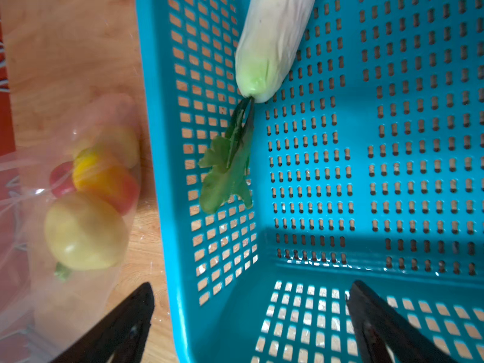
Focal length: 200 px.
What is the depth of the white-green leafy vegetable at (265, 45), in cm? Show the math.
True size ≈ 4.7 cm
Edge pixels: (240, 38), (295, 54)
Size in pixels = √((295 - 240)² + (54 - 38)²) = 57 px
Depth = focal length × true size / size in pixels = 200 × 4.7 / 57 = 16.5 cm
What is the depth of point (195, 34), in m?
0.158
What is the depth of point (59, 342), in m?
0.441
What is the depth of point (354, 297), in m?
0.091
